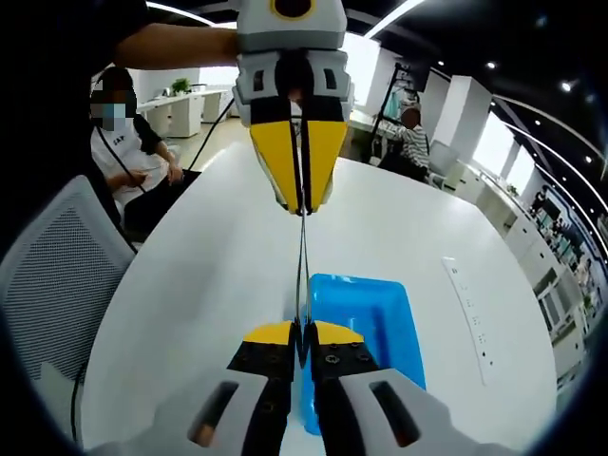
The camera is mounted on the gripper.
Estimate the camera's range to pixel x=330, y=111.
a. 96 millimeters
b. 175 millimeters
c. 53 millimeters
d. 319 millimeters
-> a
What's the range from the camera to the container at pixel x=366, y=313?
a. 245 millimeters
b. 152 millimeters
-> a
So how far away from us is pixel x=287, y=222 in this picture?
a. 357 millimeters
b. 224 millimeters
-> a
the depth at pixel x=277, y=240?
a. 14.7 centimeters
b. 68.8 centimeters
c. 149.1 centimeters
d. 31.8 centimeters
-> d
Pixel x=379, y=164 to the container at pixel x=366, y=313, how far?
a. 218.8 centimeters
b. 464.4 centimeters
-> a
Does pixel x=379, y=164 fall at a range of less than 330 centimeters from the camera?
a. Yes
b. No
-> a
